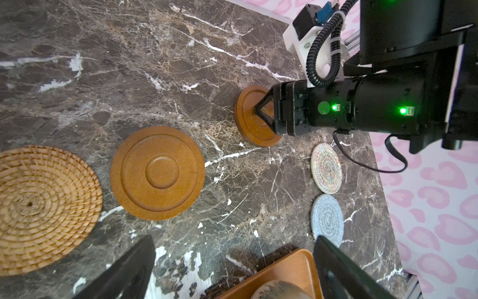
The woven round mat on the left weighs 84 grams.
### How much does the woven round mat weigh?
84 grams

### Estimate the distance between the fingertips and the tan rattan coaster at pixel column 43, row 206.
19.2 centimeters.

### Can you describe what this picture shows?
A black robot arm with green lights reaches over a dark marbled surface with several round mats and discs on it, with pink heart-patterned material beyond.

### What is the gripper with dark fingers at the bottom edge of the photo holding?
Nothing that can be seen

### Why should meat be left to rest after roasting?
Resting helps the meat hold on to its juices when it is cut.

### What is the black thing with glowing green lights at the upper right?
A robot arm

